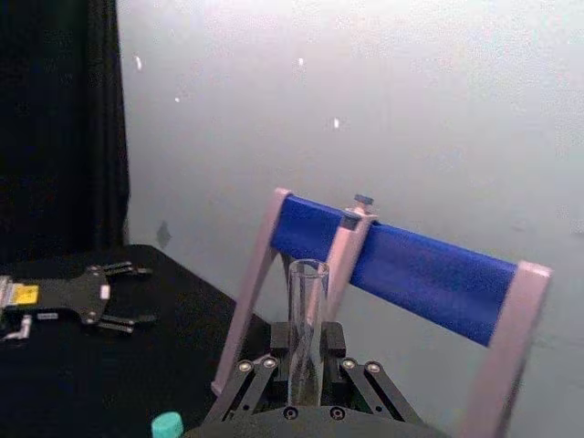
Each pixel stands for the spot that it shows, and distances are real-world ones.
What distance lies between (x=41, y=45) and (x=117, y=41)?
0.559 ft

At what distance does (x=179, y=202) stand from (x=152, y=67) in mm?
323

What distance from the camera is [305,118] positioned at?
0.547 m

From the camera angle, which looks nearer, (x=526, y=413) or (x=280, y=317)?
(x=526, y=413)

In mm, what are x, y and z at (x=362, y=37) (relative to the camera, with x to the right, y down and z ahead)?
(94, -235, 462)

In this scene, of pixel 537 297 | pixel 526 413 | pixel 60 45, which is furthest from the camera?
pixel 60 45

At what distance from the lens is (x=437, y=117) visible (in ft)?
1.350

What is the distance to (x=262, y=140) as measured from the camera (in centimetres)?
62.0

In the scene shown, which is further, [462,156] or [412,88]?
[412,88]

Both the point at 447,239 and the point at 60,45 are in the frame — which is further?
the point at 60,45

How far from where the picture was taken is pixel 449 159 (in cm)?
40.9

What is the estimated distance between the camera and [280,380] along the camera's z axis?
0.433 feet

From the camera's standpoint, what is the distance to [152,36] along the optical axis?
32.31 inches

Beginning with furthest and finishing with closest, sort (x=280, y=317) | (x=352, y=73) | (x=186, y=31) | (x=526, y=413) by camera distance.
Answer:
(x=186, y=31), (x=280, y=317), (x=352, y=73), (x=526, y=413)

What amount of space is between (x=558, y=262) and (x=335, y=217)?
22.3 centimetres

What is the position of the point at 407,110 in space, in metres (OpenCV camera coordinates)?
(0.143, -0.132, 0.435)

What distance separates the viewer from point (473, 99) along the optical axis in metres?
0.383

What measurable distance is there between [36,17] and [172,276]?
2.245ft

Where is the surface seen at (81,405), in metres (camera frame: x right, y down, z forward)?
(-0.256, 0.229, 0.437)

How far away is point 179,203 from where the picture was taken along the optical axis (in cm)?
83.7

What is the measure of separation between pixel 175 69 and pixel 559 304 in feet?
2.561

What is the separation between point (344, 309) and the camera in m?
0.538

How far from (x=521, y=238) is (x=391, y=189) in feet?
0.510
